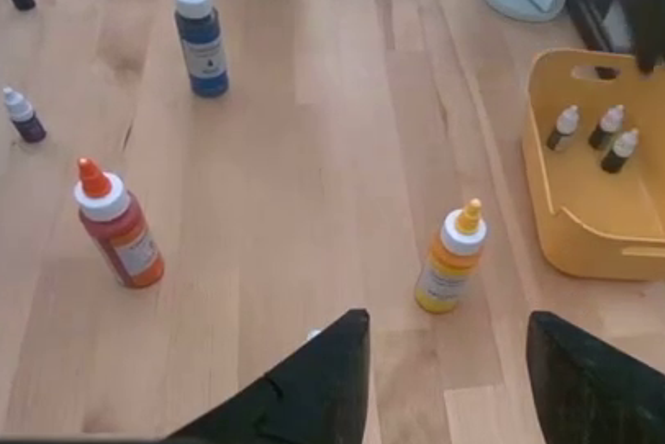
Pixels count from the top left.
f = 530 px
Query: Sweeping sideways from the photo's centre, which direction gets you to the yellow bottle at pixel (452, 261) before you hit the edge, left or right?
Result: right
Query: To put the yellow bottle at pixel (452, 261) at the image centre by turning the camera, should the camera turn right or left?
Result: right
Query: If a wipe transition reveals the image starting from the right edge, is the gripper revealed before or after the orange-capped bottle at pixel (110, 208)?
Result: before
